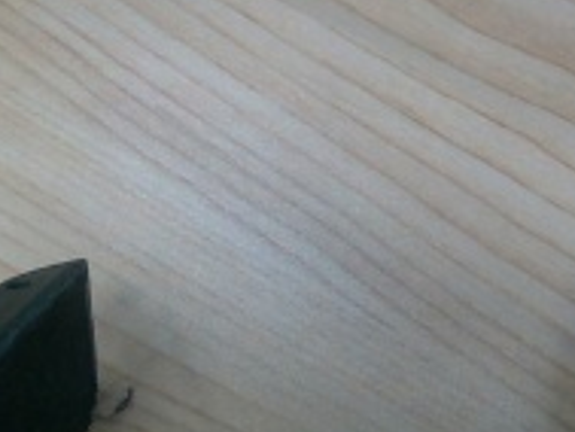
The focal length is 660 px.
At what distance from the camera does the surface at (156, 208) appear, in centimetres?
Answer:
12.0
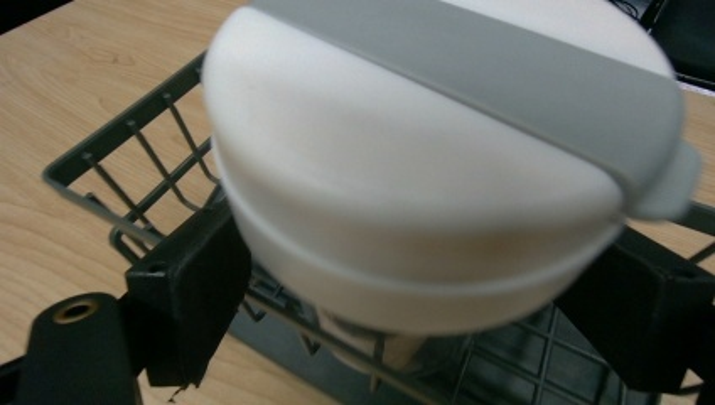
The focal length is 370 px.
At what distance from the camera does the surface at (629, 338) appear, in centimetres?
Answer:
6.8
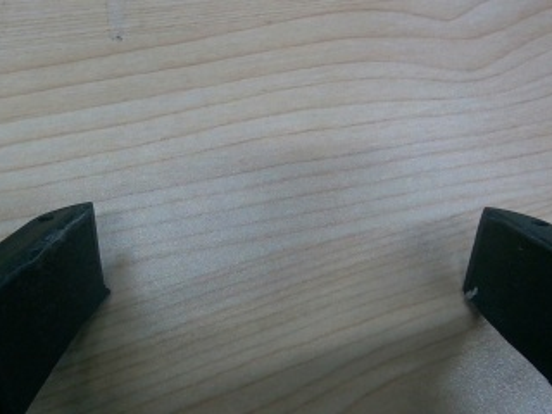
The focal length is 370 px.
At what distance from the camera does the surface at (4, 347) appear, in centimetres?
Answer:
5.7
